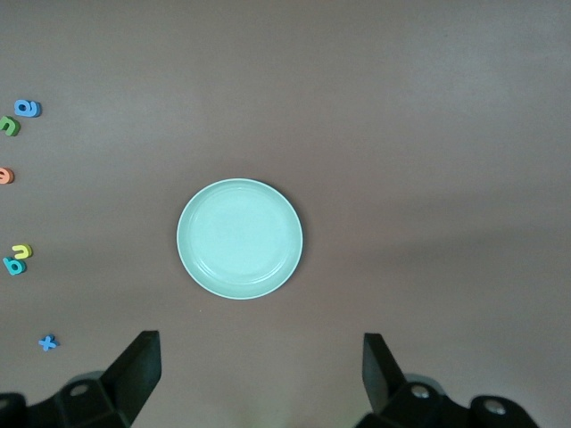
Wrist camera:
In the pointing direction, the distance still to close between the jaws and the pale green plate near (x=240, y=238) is 40 cm.
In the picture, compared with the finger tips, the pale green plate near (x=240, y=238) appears higher.
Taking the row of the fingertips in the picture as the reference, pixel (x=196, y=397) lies below it.
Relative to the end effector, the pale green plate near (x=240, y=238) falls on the left.
